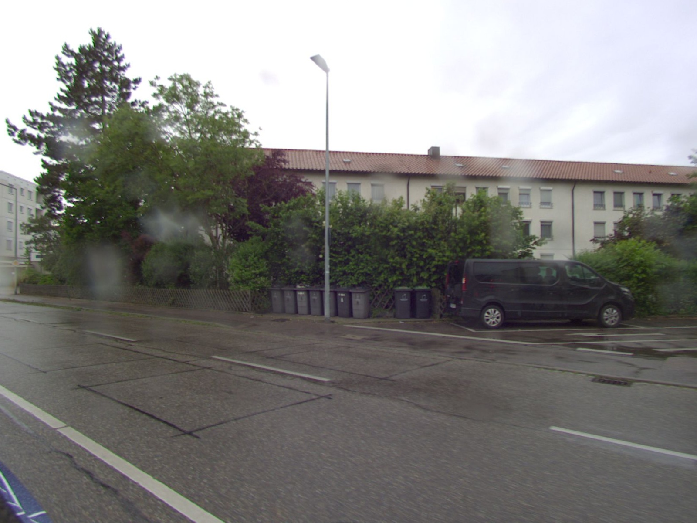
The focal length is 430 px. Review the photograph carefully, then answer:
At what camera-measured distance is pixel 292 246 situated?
670 inches

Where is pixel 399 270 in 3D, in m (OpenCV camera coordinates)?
(1.77, 0.32, 15.02)

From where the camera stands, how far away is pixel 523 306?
12.2m

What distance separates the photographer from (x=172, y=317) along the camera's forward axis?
15948 millimetres

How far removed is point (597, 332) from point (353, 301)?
24.1ft

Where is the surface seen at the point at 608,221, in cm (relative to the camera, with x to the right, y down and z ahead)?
(2199, -328, 3691)

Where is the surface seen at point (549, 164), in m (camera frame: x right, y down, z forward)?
(18.50, -8.68, 40.06)

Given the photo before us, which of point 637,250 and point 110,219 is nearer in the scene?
point 637,250

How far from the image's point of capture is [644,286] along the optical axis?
48.7 feet

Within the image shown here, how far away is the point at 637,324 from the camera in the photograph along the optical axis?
12903mm

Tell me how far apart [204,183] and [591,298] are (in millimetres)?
14464

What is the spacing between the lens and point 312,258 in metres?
16.7

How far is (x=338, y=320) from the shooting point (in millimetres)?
14464

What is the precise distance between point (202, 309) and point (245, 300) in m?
2.71

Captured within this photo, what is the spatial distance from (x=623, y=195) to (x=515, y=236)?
28562mm

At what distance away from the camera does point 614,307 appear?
1249cm

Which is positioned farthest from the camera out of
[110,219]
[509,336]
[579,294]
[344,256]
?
[110,219]

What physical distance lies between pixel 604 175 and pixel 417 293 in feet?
103

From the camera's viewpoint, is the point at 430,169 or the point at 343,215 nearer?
the point at 343,215

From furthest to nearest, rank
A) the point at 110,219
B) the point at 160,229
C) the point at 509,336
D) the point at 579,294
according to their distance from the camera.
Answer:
the point at 110,219
the point at 160,229
the point at 579,294
the point at 509,336

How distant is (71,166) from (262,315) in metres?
20.0

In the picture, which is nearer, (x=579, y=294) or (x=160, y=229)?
(x=579, y=294)

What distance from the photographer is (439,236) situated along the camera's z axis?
15.0 metres
